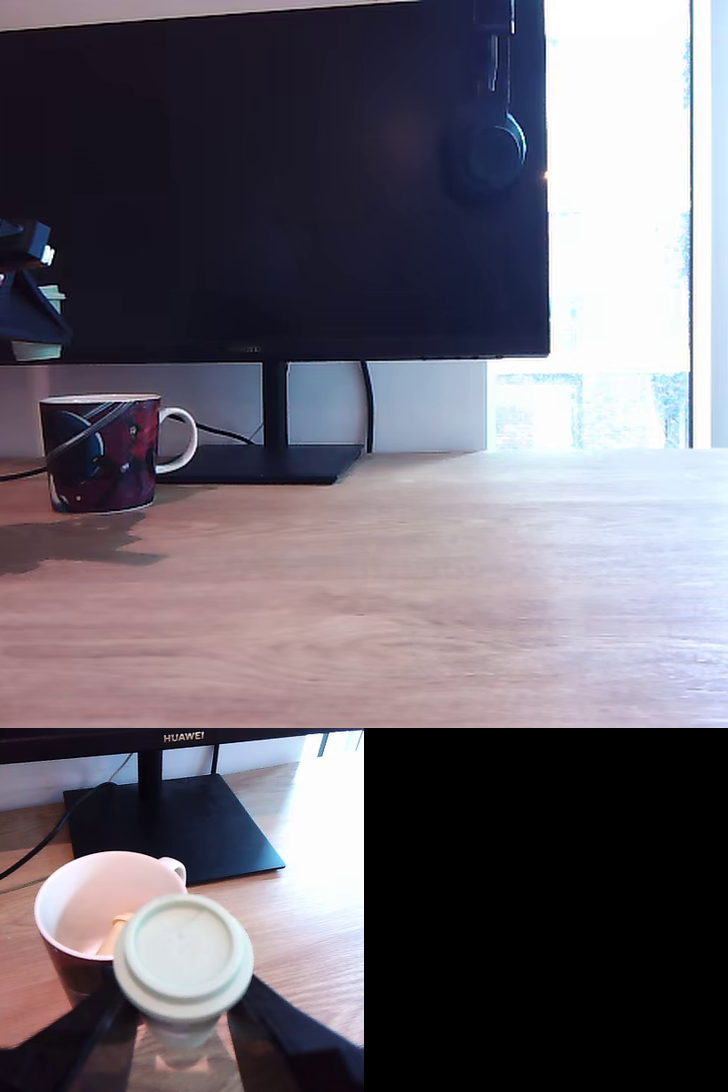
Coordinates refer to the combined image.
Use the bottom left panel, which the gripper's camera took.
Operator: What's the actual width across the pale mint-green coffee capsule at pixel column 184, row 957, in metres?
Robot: Around 0.033 m, I'd say.
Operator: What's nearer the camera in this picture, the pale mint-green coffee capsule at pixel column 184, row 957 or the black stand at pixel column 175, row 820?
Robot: The pale mint-green coffee capsule sits closer.
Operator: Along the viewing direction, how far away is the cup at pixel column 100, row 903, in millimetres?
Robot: Roughly 263 mm from the viewpoint.
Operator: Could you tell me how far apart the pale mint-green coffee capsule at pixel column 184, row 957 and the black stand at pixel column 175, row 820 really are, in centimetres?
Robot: I get 32.2 cm.
